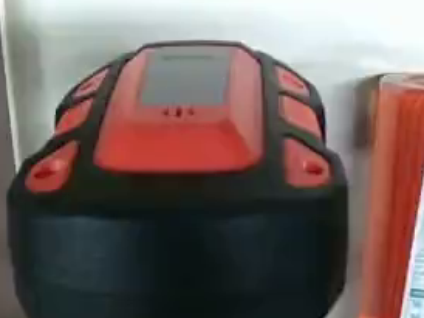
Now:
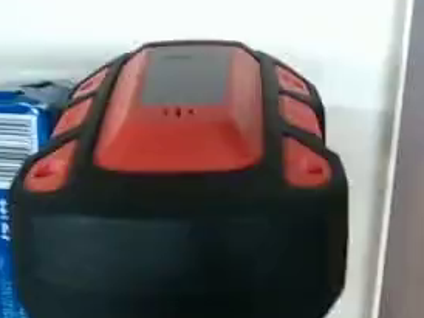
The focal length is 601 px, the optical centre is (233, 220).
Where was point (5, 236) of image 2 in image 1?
hidden
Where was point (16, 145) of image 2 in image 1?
hidden
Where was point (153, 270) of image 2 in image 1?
moved
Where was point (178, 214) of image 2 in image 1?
on the gripper
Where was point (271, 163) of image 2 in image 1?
on the gripper
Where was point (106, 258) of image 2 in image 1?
on the gripper
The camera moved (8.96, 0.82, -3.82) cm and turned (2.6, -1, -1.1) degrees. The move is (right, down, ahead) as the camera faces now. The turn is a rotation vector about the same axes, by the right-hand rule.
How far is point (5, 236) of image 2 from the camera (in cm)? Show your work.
In image 1: hidden, so can't triangulate
Depth: about 26.8 cm
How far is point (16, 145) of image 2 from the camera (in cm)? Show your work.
In image 1: hidden, so can't triangulate
Depth: about 25.5 cm
